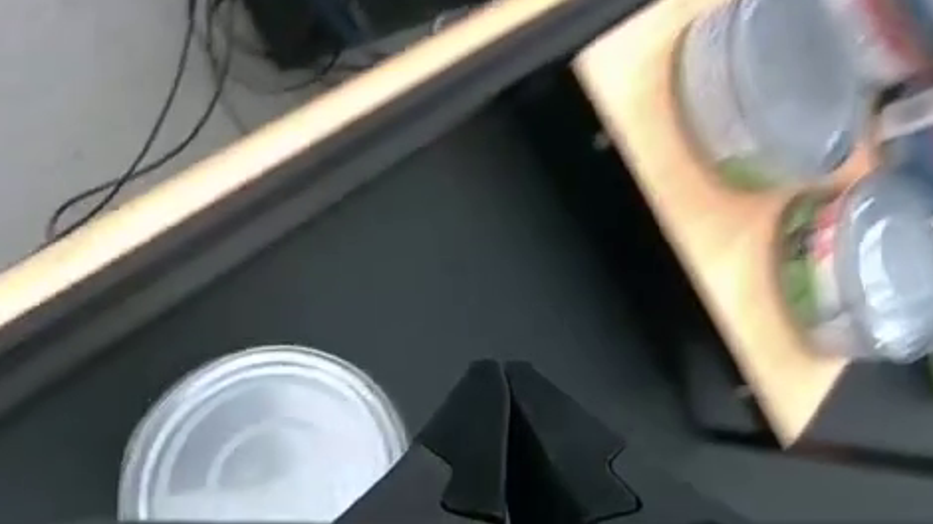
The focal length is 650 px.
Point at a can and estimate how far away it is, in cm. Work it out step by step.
Location: (765, 76)
Endpoints: (722, 6), (809, 180)
Size in the image = √((809 - 722)² + (180 - 6)²) = 195 px
Real size ≈ 7.9 cm
Distance = focal length × real size / size in the image = 650 × 7.9 / 195 = 26.3 cm
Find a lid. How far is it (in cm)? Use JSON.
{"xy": [800, 90], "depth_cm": 26.4}
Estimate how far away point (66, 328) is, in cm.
18.6
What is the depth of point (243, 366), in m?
0.19
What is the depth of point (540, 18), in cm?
28.6
